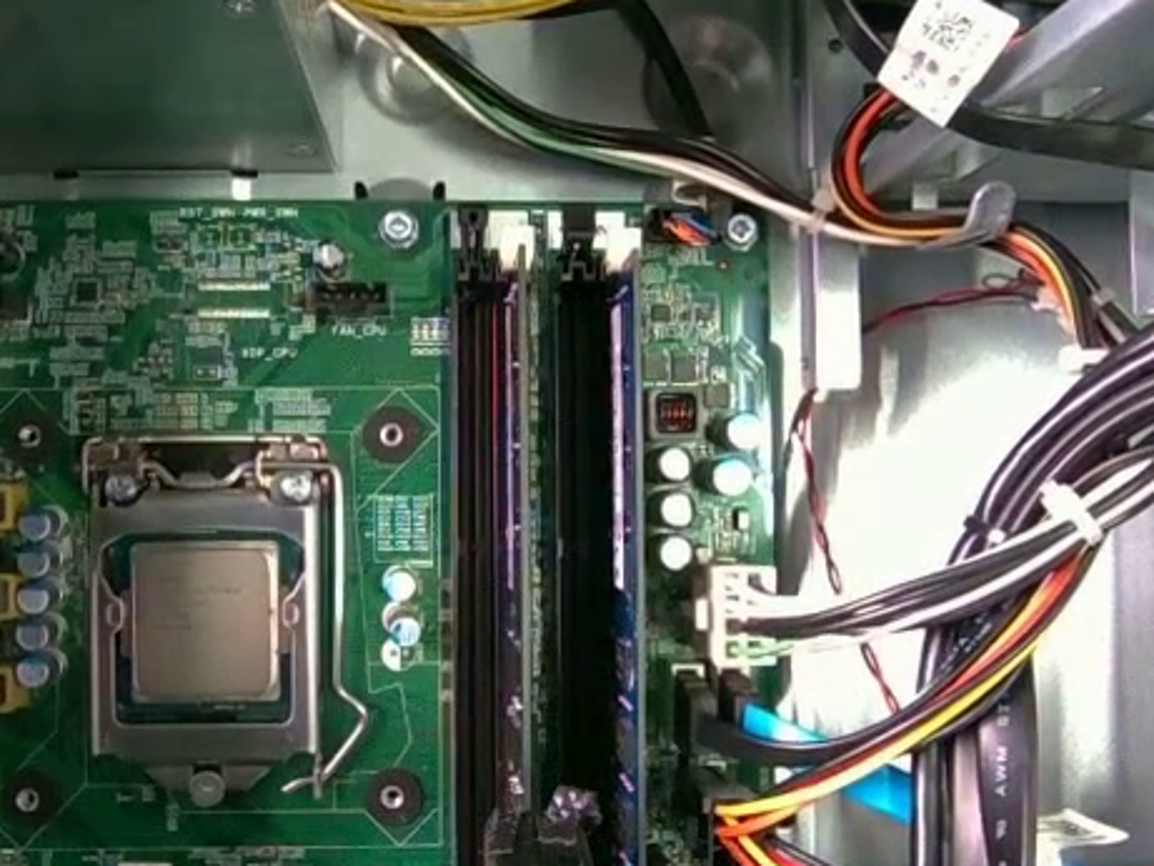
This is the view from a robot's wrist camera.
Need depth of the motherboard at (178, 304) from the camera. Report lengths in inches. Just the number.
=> 8.2
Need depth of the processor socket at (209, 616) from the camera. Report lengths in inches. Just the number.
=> 7.9
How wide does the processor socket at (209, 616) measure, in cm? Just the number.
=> 3.0
